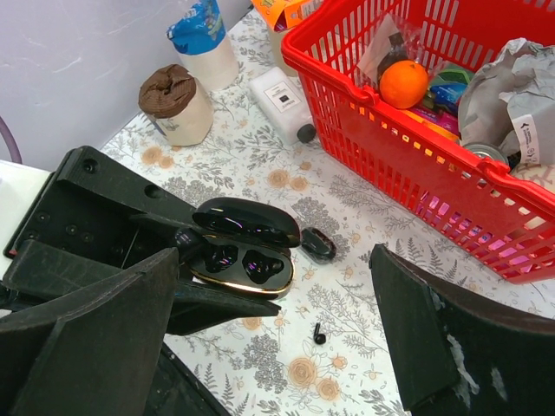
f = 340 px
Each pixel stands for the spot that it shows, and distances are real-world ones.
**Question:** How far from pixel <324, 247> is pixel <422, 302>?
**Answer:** 17.3 in.

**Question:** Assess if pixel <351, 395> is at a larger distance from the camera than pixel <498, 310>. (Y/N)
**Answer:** Y.

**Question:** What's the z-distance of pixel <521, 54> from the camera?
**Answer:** 17.9 in.

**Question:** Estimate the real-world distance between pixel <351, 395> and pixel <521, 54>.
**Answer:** 20.4 in.

